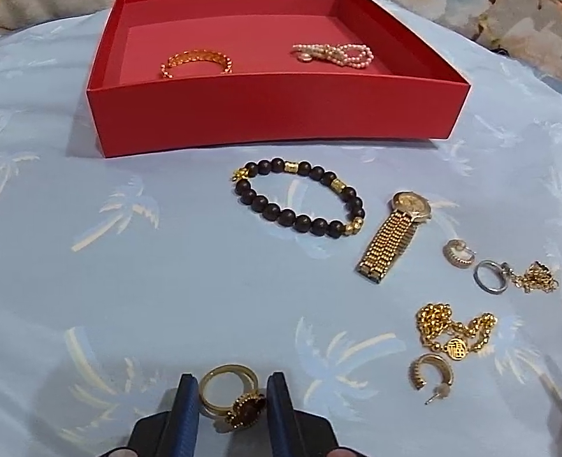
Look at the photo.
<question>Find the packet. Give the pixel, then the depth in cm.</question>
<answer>There isn't a packet in this view.</answer>
<question>Locate a gold watch and estimate the distance from the camera (cm).</question>
<answer>x=390, y=235, 19.5 cm</answer>
<question>distance from camera to the red box located at x=275, y=118? Use a full sentence.</question>
<answer>Measured from the camera, the red box located at x=275, y=118 is 22.6 cm away.</answer>
<question>the depth at the point at x=540, y=261? Use a full sentence.</question>
<answer>The point at x=540, y=261 appears at a camera distance of 20.7 cm.</answer>
